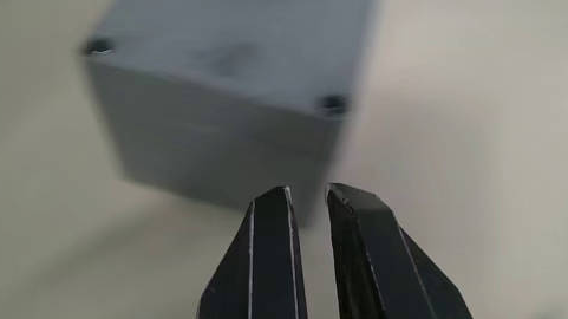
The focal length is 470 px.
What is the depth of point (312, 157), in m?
0.119
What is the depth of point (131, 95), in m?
0.118
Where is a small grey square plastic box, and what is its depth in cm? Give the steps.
Location: (222, 60)
Opposite edges: (93, 33), (355, 91)
Size in pixels = sqrt((355 - 93)^2 + (91 - 33)^2) = 268 px
True size ≈ 6.6 cm
Depth = focal length * true size / size in pixels = 470 * 6.6 / 268 = 11.6 cm
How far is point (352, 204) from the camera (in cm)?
8.9
